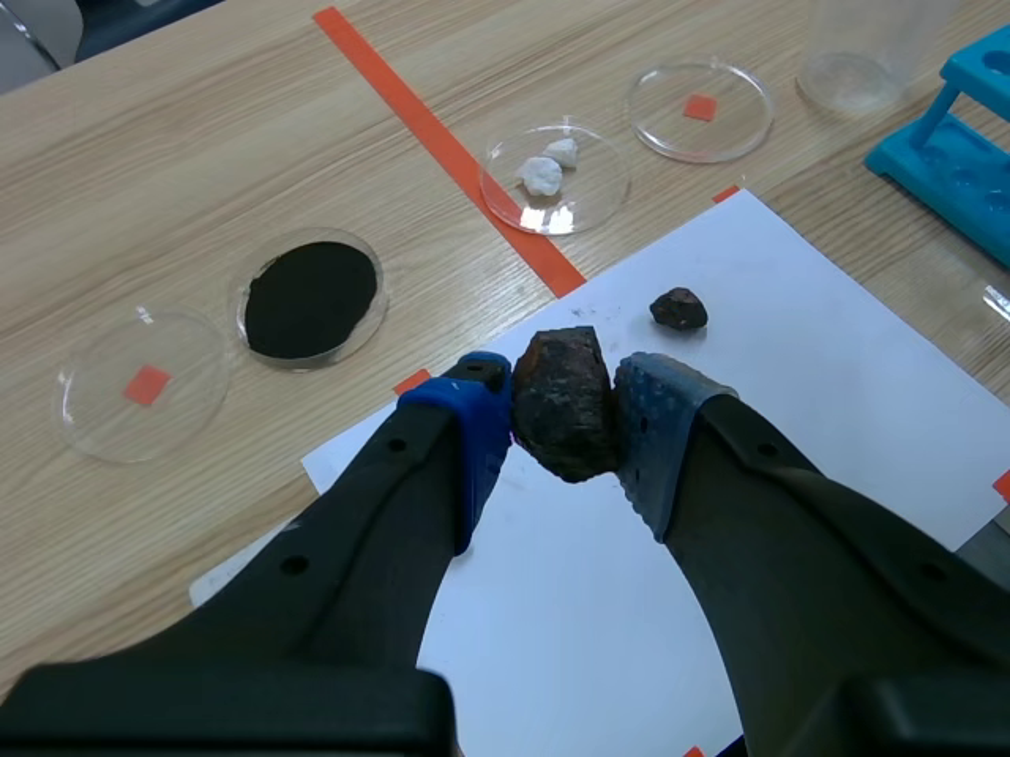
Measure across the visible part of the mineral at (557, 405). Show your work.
Actual size ≈ 2.3 cm
Opposite edges: (511, 408), (613, 402)
Size in the image = sqrt((613 - 511)^2 + (408 - 402)^2) = 102 px
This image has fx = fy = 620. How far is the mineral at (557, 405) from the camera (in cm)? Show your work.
Depth = focal length * actual size / size in the image = 620 * 2.3 / 102 = 14.0 cm
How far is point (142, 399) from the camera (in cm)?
32.9
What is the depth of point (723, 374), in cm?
31.8
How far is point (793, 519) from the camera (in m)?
0.086
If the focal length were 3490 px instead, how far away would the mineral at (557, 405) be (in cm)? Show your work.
Depth = focal length * actual size / size in the image = 3490 * 2.3 / 102 = 78.7 cm
